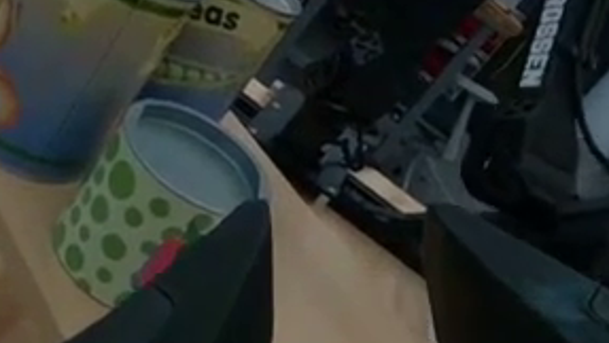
What is the direct line distance between the spot at [300, 259] and the spot at [376, 34]?
(A) 0.402 metres
(B) 0.696 metres
Answer: A
Depth of the spot at [444, 9] from the viewer?
(A) 0.649 metres
(B) 0.334 metres
Answer: A
Is the spot at [32, 149] less than 0.7 metres out from the lens?
(A) Yes
(B) No
Answer: A
From where this photo was taken, how far away is the spot at [349, 246]?
(A) 0.467 metres
(B) 0.742 metres
(C) 1.179 metres
Answer: B
Estimate the distance from the camera to the spot at [187, 212].
(A) 0.236 metres
(B) 0.373 metres
Answer: A
The spot at [300, 259] vs the spot at [85, 253]: how much deeper into the scene is the first?
(A) 0.029 metres
(B) 0.057 metres
(C) 0.221 metres
(D) 0.113 metres
Answer: D
